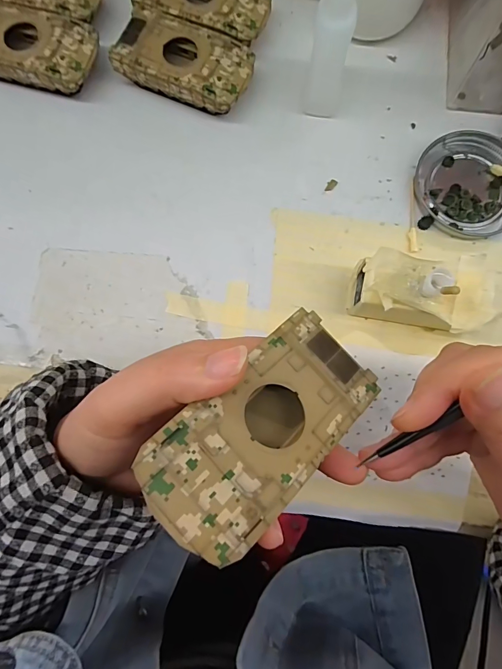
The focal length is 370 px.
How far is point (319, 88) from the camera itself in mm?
258

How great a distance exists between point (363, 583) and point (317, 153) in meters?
0.389

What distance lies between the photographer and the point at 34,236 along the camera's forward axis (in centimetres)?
27.0

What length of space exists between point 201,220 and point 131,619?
29.4cm

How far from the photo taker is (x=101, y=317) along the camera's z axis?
260 millimetres

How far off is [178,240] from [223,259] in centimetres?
3.5

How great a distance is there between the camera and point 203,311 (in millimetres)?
257

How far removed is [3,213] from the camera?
0.275 m

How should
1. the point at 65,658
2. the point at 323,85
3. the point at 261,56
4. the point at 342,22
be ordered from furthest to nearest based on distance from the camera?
the point at 261,56 > the point at 323,85 > the point at 342,22 > the point at 65,658

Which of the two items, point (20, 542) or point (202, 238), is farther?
point (202, 238)

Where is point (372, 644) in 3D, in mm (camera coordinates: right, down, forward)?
(115, 292, 341)

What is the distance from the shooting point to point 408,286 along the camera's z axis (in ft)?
0.723

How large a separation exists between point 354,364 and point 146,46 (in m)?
0.270

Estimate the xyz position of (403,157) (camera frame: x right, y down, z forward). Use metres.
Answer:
(0.112, -0.130, 0.273)

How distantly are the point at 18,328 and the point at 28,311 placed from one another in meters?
0.013

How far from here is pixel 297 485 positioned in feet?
0.439

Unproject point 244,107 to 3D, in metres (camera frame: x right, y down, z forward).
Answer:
(-0.005, -0.173, 0.287)

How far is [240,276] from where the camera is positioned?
0.858 ft

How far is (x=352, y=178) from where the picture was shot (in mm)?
271

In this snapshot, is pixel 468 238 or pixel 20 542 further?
pixel 468 238

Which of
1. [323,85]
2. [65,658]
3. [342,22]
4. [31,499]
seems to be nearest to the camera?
[31,499]

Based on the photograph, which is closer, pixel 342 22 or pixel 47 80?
pixel 342 22

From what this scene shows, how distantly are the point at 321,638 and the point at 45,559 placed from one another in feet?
0.742
